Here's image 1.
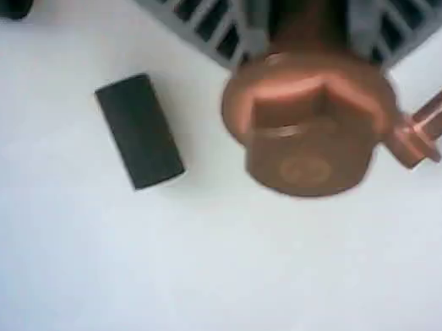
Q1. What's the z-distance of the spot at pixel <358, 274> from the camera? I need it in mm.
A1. 268 millimetres

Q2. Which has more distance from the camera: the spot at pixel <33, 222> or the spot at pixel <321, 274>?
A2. the spot at pixel <321, 274>

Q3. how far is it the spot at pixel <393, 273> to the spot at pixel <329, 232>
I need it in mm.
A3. 56 millimetres

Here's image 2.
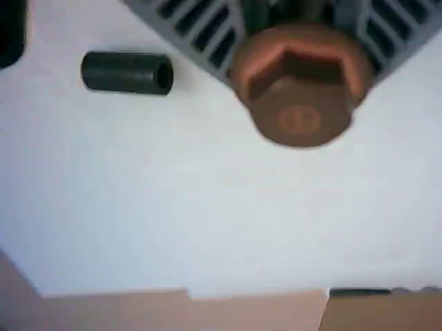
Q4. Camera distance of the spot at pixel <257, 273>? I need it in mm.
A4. 250 millimetres

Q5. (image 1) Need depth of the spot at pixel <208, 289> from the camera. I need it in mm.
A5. 235 millimetres

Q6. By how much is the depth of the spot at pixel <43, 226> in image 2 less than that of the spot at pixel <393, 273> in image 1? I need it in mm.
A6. 59 millimetres

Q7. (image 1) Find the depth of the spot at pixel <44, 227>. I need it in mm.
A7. 213 millimetres

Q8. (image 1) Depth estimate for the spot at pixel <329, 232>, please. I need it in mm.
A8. 266 millimetres

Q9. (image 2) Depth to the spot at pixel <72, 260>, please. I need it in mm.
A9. 213 millimetres

